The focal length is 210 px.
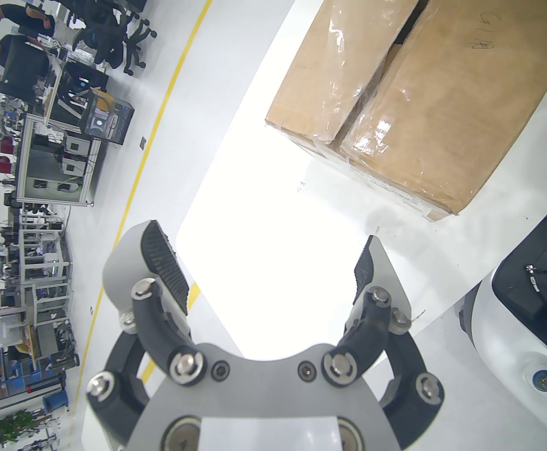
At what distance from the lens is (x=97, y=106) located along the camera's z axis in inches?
82.06

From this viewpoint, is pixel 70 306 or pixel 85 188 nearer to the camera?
pixel 85 188

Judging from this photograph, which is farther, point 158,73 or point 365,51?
point 158,73

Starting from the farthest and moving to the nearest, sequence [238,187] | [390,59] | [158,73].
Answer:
[158,73]
[238,187]
[390,59]

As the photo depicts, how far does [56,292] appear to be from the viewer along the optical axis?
3.74 metres

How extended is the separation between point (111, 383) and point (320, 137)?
0.814 ft

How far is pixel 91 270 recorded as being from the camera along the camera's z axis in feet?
9.94

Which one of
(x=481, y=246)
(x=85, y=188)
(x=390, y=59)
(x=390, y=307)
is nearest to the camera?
(x=390, y=307)

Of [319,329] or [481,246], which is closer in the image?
[481,246]

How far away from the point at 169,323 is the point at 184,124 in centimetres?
198.4

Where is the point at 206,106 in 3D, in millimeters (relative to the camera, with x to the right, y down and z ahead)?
(-458, -932, 1543)

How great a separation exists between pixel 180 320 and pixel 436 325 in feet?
3.31

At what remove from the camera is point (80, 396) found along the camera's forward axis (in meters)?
3.42

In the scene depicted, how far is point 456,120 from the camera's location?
0.528 ft

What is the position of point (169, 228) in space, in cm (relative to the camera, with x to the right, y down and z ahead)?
(-84.9, 0.6, 178.9)

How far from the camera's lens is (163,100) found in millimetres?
1927

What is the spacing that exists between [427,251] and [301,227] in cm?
21.5

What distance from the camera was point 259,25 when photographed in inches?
49.75

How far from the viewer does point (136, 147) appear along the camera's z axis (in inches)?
87.75

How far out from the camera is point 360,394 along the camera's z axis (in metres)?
0.05

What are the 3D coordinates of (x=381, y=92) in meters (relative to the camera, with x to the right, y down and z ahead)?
(0.112, -0.131, 0.190)

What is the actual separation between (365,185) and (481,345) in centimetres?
54.4

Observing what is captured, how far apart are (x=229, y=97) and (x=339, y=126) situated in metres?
1.48
